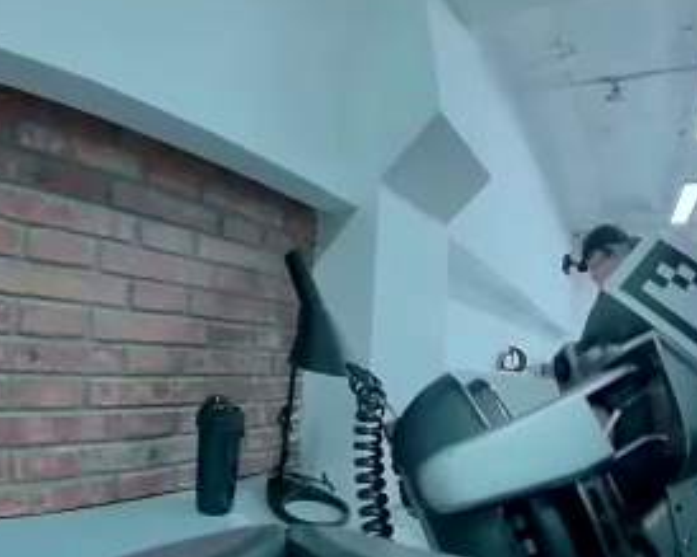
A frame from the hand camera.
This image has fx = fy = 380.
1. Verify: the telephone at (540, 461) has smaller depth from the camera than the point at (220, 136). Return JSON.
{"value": true}
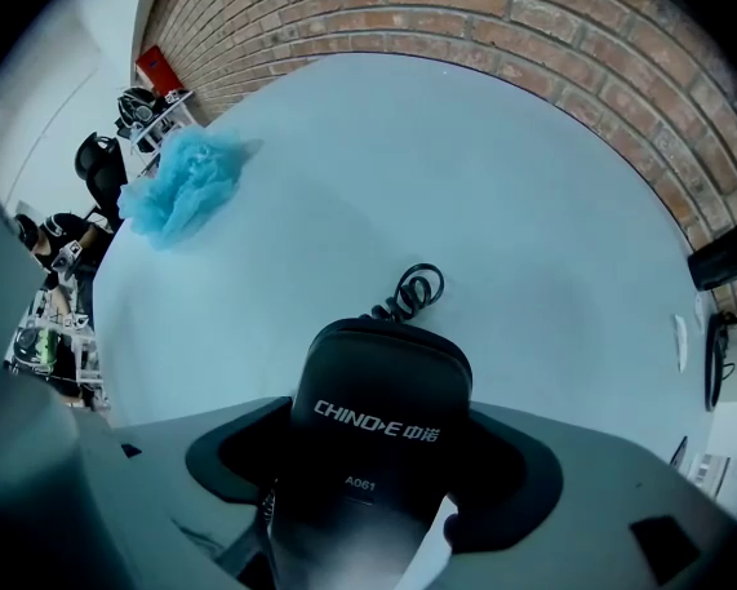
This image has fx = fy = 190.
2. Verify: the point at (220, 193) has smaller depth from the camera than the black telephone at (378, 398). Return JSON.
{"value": false}
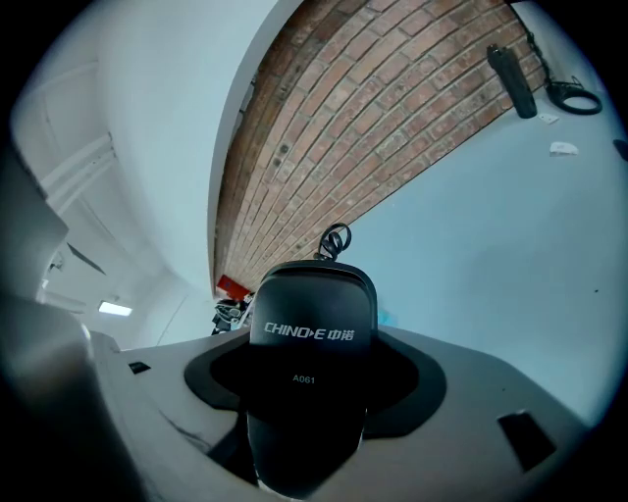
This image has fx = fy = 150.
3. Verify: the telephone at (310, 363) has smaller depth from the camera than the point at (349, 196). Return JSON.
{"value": true}
